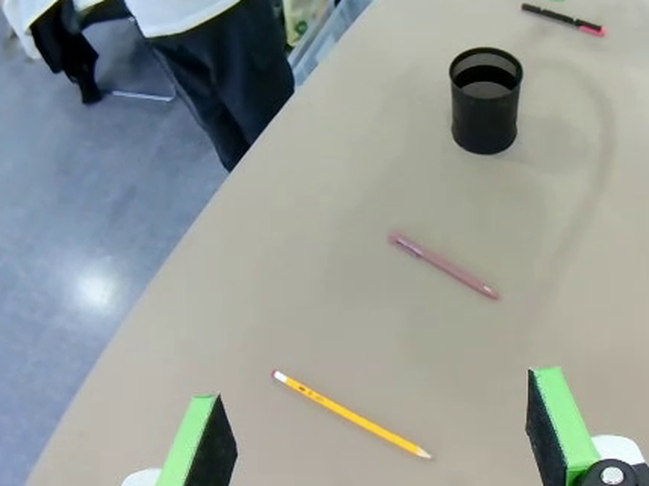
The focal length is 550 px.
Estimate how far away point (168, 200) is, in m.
1.93
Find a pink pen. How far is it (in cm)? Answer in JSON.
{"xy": [400, 239], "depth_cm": 60.9}
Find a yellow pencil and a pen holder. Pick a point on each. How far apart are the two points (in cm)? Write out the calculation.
Yellow pencil: pixel (288, 382), depth ≈ 54.5 cm
Pen holder: pixel (486, 73), depth ≈ 62.2 cm
Offset in the image plane ≈ 40.9 cm
Depth offset = 62.2 − 54.5 = 7.7 cm
Distance = √(offset in the image plane² + depth offset²) = √(40.9² + 7.7²) = 41.6 cm
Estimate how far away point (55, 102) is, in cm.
236.0
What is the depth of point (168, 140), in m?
2.09
